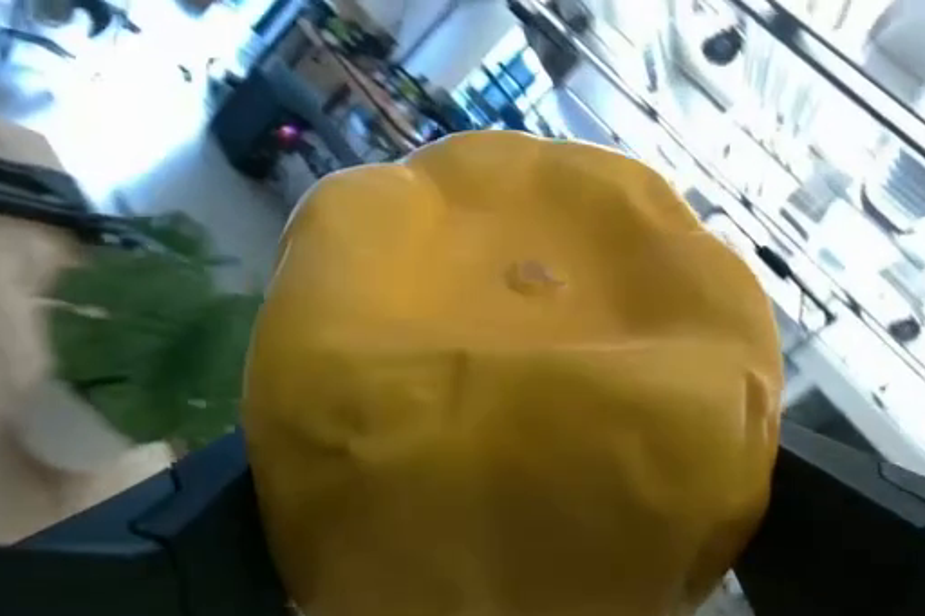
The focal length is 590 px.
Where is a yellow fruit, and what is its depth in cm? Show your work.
Location: (515, 373)
Opposite edges: (246, 391), (779, 391)
Apparent size = 779 - 246 = 533 px
Physical size: about 6.6 cm
Depth = focal length * physical size / apparent size = 590 * 6.6 / 533 = 7.3 cm
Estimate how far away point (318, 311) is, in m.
0.071
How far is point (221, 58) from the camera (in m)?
3.879
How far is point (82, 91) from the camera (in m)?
2.732
